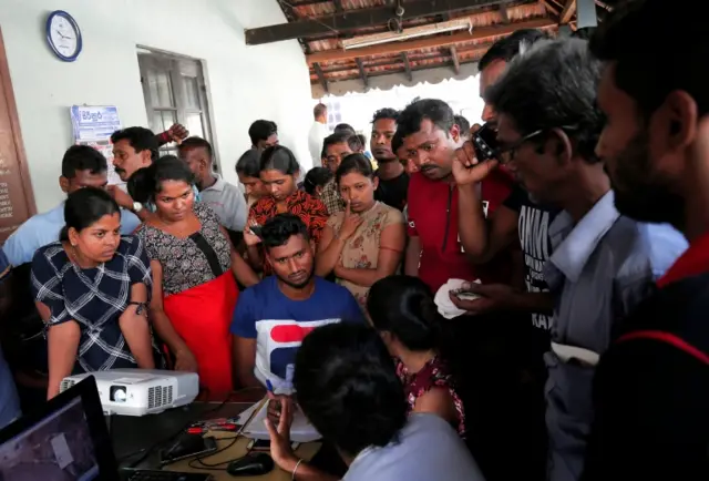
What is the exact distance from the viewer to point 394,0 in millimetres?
6336

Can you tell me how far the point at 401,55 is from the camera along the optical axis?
1002cm

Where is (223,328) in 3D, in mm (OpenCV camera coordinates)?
(-585, 393, 2430)

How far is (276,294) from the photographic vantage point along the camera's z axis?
84.4 inches

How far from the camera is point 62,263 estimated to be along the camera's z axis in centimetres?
185

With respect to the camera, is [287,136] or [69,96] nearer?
[69,96]

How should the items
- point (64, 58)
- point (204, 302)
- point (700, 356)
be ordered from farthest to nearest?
point (64, 58)
point (204, 302)
point (700, 356)

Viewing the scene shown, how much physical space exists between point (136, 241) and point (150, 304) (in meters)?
0.28

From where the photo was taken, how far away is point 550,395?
1064 mm

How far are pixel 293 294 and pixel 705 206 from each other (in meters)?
1.73

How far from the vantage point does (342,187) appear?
2.48 m

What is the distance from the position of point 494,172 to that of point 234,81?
15.5 ft

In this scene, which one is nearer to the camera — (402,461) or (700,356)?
(700,356)

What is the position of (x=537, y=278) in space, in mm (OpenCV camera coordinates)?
(521, 109, 1549)

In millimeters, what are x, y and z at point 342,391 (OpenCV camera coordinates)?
(-25, 326, 1175)

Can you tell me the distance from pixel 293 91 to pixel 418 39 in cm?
219

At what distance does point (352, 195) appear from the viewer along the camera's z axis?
245 cm

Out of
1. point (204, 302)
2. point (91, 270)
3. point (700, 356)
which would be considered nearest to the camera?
point (700, 356)

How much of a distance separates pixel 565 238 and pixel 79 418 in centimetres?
107

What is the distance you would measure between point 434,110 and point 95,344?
145 cm

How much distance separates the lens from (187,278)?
2.38 metres

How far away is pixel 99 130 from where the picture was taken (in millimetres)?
3682
